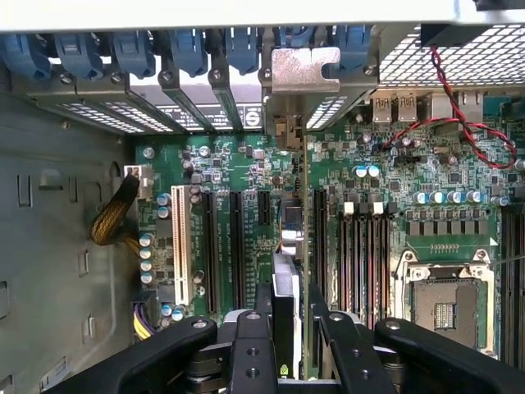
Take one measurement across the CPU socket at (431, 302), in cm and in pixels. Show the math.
True size ≈ 7.8 cm
Opposite edges: (393, 302), (494, 302)
Size in the image = 494 − 393 = 101 px
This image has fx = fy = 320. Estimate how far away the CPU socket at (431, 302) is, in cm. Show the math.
Depth = focal length × true size / size in the image = 320 × 7.8 / 101 = 24.7 cm
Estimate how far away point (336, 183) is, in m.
0.241
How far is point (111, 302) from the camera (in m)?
0.214
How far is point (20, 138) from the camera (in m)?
0.137
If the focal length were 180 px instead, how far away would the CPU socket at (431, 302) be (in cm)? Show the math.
Depth = focal length × true size / size in the image = 180 × 7.8 / 101 = 13.9 cm
